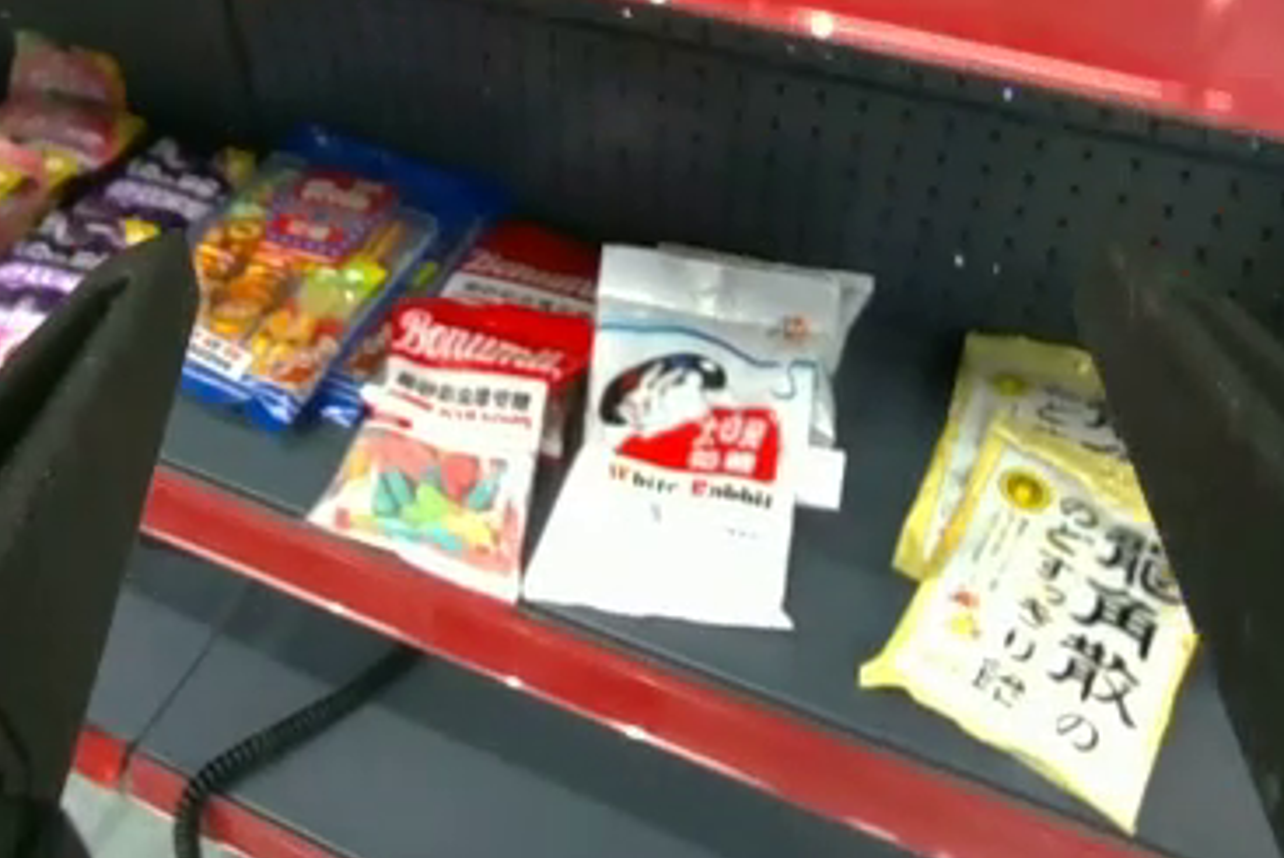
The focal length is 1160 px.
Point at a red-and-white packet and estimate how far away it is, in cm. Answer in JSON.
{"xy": [432, 485], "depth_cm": 64.5}
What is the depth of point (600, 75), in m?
0.732
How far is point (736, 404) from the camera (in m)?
0.642
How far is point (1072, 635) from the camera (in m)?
0.567
